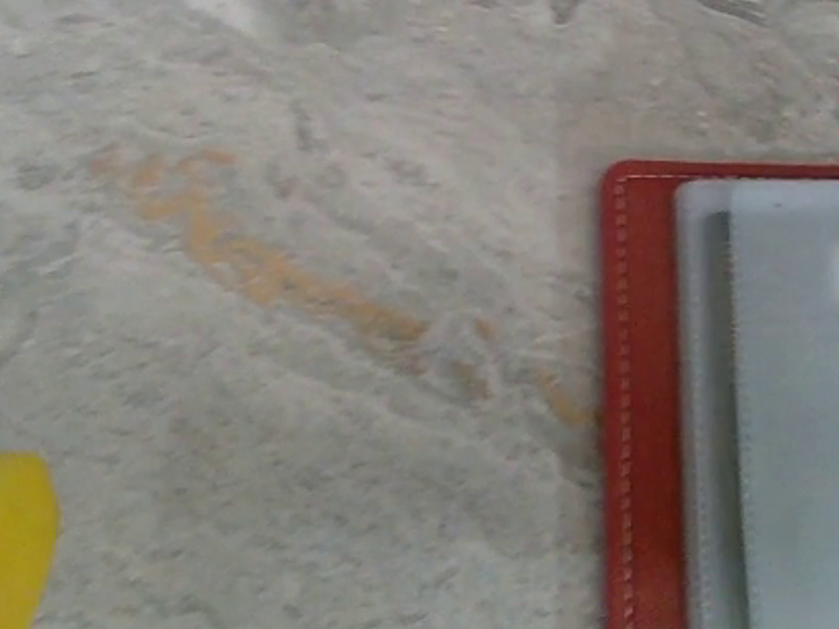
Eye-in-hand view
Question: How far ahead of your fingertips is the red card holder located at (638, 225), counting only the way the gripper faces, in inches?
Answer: 2.7 in.

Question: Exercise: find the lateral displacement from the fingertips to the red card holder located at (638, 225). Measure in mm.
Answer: Right: 35 mm.

